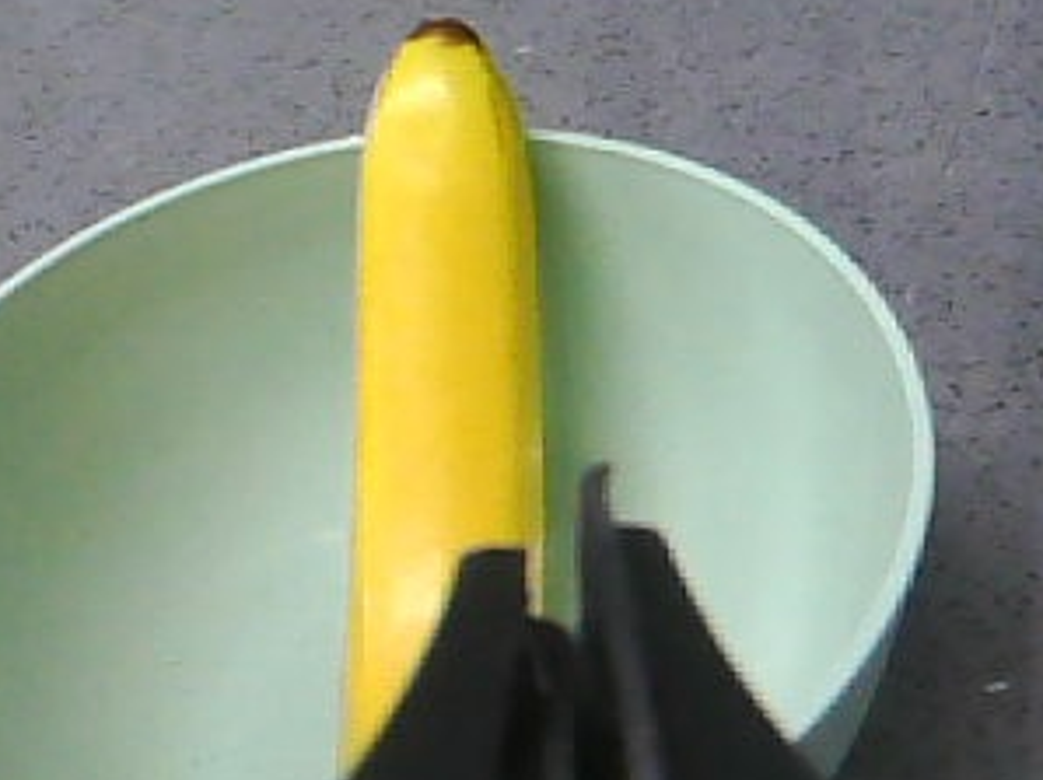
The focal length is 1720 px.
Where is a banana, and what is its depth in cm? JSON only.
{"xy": [446, 351], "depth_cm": 34.9}
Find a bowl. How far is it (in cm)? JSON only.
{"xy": [61, 561], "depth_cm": 36.5}
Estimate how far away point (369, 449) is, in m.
0.351
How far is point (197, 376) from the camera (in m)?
0.394
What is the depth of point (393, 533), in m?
0.341
